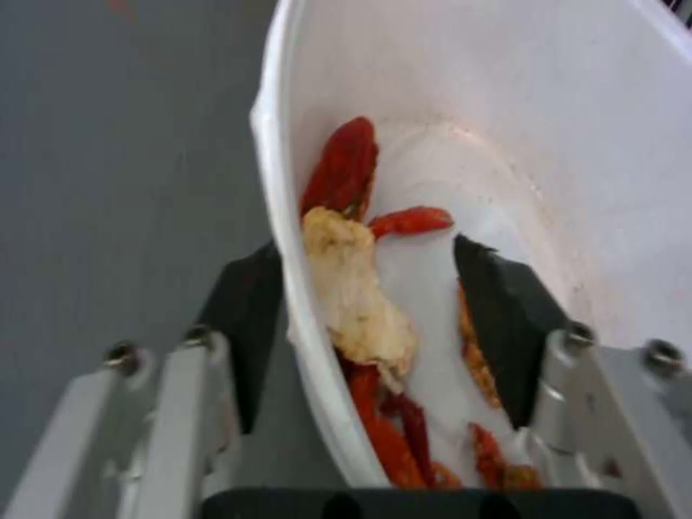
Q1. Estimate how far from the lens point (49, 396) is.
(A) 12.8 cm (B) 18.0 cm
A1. A

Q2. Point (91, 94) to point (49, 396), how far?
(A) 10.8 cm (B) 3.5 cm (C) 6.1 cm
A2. A

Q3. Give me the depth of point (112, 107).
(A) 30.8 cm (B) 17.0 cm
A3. B

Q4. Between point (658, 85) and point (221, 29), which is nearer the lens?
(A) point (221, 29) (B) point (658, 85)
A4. B

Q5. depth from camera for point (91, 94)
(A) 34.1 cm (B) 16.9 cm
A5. B

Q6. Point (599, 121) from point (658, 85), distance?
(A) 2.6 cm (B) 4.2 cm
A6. A

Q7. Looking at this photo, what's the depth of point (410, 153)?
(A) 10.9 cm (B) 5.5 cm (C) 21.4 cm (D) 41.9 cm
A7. C

